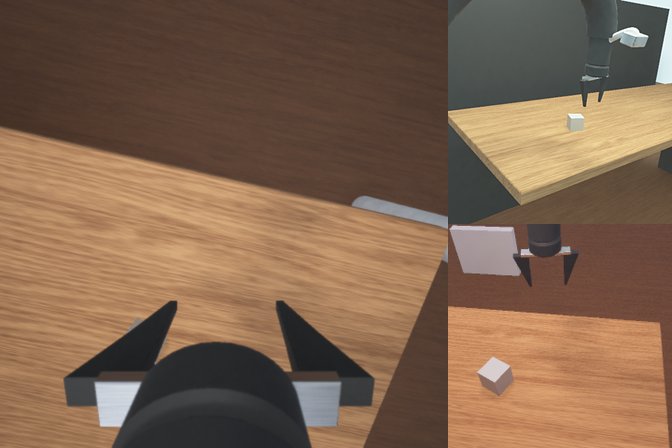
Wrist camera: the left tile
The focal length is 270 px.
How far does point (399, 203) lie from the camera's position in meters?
0.93

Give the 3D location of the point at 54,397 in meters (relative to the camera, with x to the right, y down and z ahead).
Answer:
(-0.219, 0.226, 0.359)

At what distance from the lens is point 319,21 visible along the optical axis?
2.698 feet

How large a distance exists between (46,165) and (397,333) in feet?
1.45

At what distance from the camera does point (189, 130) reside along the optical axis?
92.4cm

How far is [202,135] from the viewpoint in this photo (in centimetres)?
92.5

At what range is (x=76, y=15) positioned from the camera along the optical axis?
0.87 meters

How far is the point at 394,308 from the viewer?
0.30 m

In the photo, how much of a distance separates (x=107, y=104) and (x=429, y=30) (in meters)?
1.07

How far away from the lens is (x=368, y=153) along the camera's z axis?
0.90 meters

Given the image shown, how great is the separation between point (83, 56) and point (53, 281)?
2.891 feet

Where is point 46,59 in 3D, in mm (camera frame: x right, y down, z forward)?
(-579, -542, 907)

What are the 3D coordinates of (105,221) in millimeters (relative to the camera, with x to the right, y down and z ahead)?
(-130, -4, 301)

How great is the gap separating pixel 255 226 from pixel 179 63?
811mm

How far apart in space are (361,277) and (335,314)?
0.05m

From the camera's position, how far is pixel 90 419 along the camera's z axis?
36.4 cm

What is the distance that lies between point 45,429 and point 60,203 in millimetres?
313

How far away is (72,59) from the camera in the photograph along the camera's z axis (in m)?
0.90
